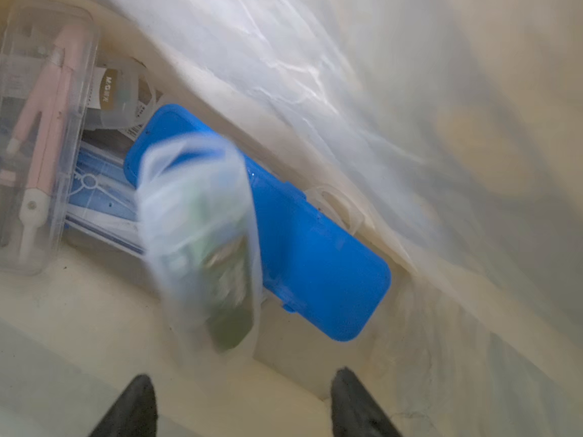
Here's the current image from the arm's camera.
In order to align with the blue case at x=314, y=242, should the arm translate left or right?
right
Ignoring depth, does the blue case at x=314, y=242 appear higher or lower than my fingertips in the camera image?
higher
